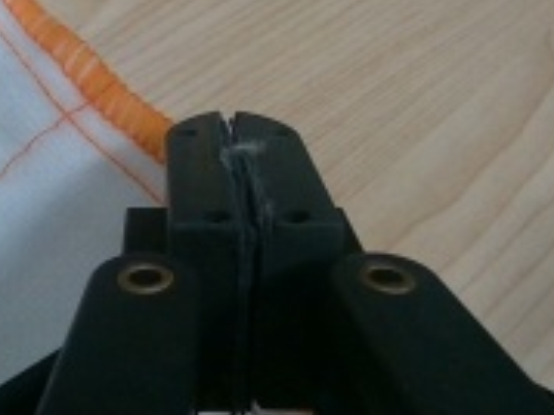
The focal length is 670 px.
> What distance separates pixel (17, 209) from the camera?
5.8 inches
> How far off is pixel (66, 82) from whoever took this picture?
6.6 inches
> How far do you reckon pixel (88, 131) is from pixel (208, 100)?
1.4 inches
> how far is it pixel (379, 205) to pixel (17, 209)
3.9 inches
